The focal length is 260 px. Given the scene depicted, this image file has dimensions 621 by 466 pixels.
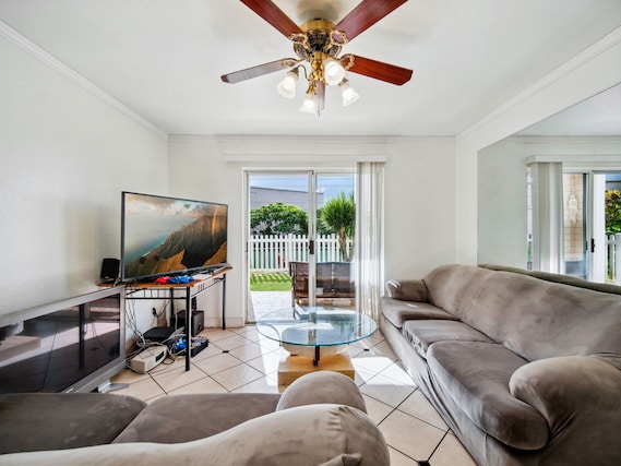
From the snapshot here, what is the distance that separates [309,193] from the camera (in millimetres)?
3395

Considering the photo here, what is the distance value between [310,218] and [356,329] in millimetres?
1652

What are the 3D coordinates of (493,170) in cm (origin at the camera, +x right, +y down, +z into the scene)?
(187, -63, 260)

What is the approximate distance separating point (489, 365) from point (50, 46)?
3250 mm

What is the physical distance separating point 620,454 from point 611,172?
5.00 feet

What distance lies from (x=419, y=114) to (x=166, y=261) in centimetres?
284

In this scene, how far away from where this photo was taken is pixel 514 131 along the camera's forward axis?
226 centimetres

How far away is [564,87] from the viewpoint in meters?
1.78

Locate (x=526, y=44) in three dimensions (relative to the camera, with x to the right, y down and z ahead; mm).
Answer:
(1320, -1152, 1554)

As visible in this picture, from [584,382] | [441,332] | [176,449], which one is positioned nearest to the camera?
[176,449]

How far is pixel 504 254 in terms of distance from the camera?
250 cm

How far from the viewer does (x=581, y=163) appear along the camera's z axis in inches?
69.9

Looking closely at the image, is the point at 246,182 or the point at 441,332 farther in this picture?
the point at 246,182

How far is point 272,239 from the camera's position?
3503 millimetres

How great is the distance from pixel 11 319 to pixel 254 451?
155cm

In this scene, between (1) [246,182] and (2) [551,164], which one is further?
(1) [246,182]

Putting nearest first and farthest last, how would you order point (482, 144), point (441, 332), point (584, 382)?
1. point (584, 382)
2. point (441, 332)
3. point (482, 144)

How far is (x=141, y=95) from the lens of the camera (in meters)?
2.24

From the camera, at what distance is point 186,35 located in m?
1.53

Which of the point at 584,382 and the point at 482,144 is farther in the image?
the point at 482,144

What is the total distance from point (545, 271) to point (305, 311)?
2113 mm

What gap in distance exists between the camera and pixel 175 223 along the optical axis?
2.51m

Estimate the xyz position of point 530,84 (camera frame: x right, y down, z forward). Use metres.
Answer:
(1.73, -1.16, 2.00)
